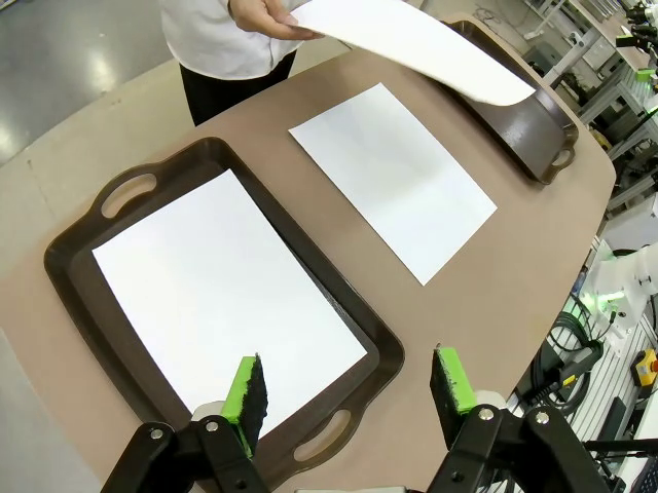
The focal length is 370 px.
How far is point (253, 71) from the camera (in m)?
0.624
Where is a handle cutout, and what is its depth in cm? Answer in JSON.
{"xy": [138, 185], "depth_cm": 43.8}
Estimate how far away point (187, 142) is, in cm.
48.0
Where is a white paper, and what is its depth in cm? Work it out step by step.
Pixel: (401, 179)
Edge pixels: (337, 106), (460, 247)
Size in pixels = √((460 - 337)² + (247 - 106)²) = 187 px
True size ≈ 29.3 cm
Distance from the camera = focal length × true size / size in pixels = 370 × 29.3 / 187 = 58.0 cm
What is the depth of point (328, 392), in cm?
41.7
